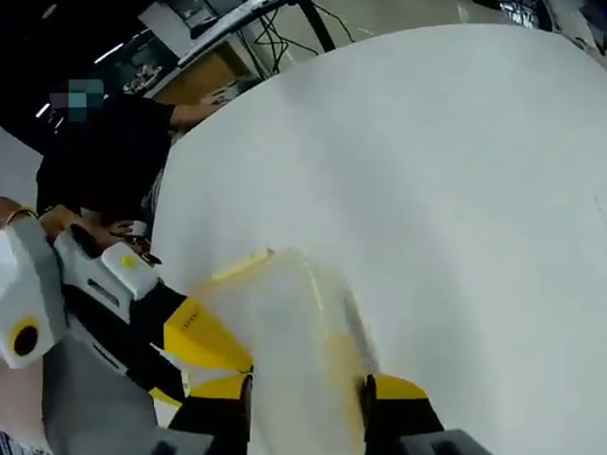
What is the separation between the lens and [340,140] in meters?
0.271

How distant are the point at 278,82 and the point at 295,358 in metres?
0.453

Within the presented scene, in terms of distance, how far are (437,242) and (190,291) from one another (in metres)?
0.271

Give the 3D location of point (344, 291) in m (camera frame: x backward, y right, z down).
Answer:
(-0.195, 0.034, 0.052)

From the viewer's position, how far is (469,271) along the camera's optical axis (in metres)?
0.158

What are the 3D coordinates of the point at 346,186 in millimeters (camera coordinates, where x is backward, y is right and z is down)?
(-240, 42, -42)

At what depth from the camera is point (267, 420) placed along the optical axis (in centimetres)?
16.6

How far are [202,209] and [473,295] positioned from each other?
33.3 centimetres

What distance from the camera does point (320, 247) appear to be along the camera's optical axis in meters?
0.222

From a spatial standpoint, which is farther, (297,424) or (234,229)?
(234,229)

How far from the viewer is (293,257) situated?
229mm

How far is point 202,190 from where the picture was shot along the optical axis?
1.141 ft

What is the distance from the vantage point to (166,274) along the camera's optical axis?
0.307 metres

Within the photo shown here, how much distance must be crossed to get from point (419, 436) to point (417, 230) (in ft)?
0.554

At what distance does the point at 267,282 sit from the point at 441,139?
0.232 m

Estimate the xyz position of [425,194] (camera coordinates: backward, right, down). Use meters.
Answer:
(-0.201, 0.109, -0.032)

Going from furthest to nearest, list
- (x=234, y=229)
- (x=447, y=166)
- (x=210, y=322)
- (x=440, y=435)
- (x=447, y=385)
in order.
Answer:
(x=234, y=229)
(x=447, y=166)
(x=447, y=385)
(x=210, y=322)
(x=440, y=435)

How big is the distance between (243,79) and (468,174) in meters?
0.968

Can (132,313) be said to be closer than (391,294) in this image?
Yes

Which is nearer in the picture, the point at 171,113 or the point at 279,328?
the point at 279,328

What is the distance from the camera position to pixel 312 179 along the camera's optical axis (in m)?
0.263

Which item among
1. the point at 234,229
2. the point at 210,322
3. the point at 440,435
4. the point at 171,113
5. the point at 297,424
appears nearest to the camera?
the point at 440,435

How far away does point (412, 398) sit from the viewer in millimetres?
71
